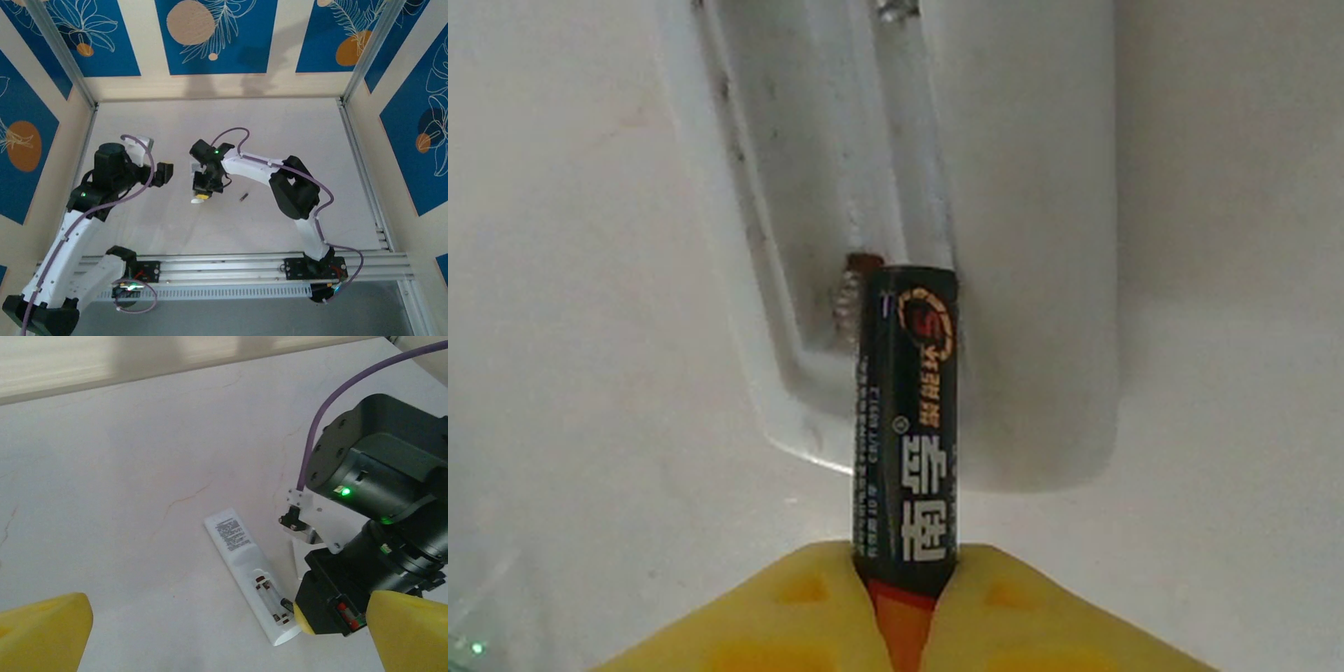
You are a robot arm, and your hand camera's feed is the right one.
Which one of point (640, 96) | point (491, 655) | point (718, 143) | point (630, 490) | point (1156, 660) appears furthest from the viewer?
point (491, 655)

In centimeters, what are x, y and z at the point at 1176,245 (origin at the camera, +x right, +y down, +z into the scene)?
(3.2, -1.0, 9.9)

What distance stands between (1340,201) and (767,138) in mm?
59

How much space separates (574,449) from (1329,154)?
0.155 meters

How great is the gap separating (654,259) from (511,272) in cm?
3.6

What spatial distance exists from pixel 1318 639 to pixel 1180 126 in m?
0.082

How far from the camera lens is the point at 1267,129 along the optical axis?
3.40 inches

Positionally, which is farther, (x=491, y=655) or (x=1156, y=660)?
(x=491, y=655)

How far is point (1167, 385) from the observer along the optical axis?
11.1 centimetres

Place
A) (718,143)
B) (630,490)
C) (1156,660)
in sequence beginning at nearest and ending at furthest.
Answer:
1. (1156,660)
2. (718,143)
3. (630,490)

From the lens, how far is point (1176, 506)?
123 mm

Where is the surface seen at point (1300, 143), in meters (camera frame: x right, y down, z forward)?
(0.040, -0.019, 0.086)

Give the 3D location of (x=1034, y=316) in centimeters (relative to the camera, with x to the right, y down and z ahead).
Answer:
(1.4, -0.2, 9.0)

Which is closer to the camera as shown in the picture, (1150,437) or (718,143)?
(718,143)

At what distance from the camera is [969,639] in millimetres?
73

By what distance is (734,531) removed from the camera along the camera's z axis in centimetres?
17.8

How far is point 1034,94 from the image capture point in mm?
75

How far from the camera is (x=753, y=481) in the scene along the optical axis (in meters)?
0.164

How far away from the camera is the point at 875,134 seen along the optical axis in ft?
0.304

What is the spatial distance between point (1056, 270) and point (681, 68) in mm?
44

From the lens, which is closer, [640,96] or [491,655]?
[640,96]

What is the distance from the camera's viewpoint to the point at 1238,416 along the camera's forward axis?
11.0cm

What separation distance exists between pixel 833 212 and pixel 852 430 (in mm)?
27
